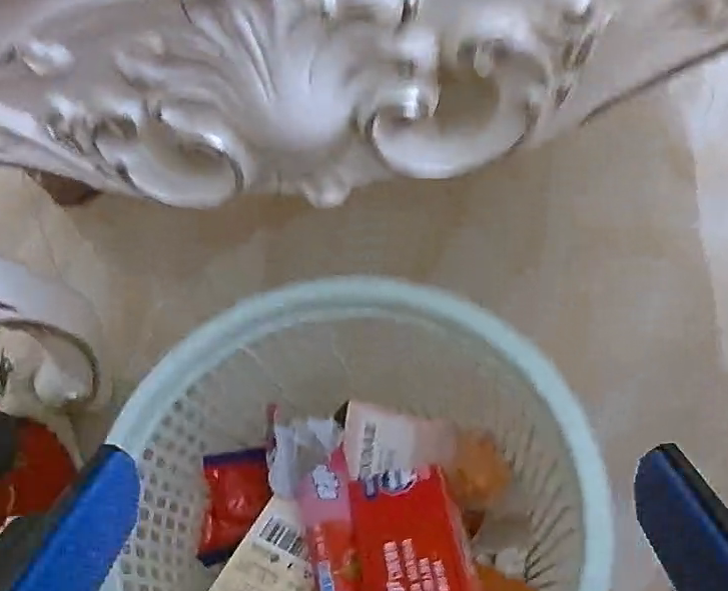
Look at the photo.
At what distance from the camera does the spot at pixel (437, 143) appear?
25.2 cm

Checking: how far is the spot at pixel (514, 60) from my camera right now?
21.6 cm

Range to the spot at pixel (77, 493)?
9.1 cm

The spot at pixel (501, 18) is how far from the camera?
20.2 cm

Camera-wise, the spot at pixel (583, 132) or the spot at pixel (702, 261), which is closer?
the spot at pixel (702, 261)

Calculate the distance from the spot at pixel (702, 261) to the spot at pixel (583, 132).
19.8 cm

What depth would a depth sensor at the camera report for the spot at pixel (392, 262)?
59.6 cm

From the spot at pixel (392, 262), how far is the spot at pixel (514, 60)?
38.5 cm

